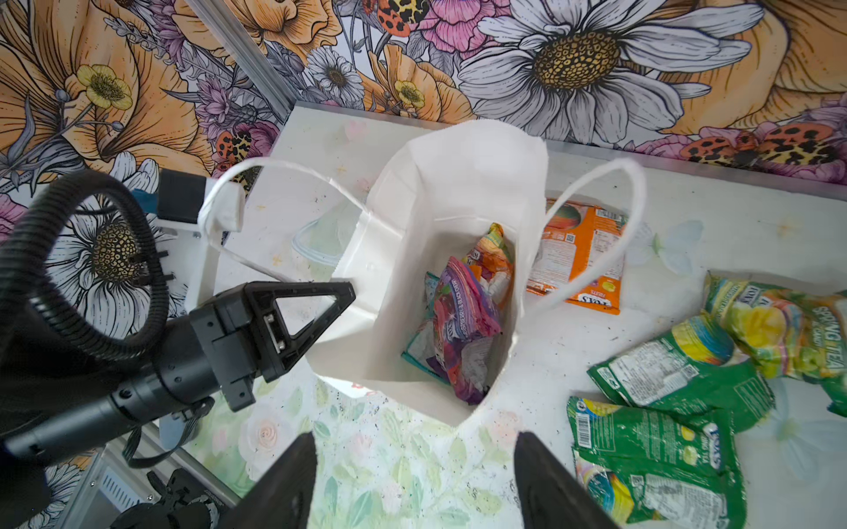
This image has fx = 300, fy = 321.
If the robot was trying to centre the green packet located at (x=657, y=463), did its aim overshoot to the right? no
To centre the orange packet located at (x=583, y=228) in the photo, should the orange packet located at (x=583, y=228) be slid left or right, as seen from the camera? left
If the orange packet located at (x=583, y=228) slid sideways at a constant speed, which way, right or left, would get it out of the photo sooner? right
